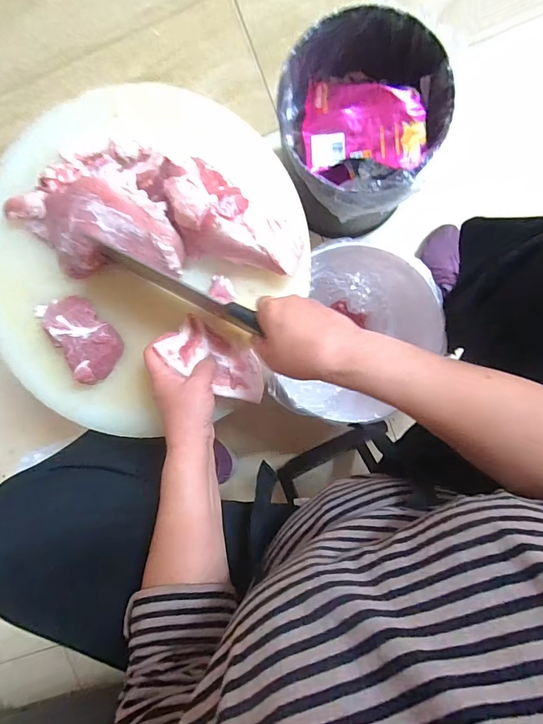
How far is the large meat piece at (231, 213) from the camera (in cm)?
44.1
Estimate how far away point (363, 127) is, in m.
0.516
